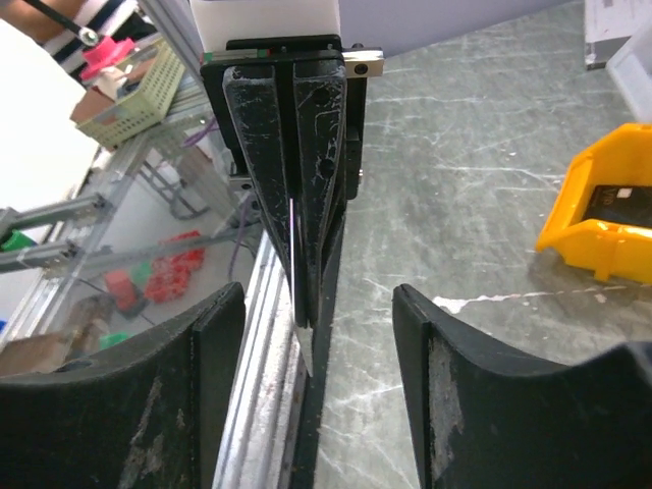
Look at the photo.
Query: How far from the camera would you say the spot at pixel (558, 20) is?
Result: The camera is 60cm from the spot at pixel (558, 20).
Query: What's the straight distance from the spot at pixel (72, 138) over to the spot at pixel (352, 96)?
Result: Just about 216cm.
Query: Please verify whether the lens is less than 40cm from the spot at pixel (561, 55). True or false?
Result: false
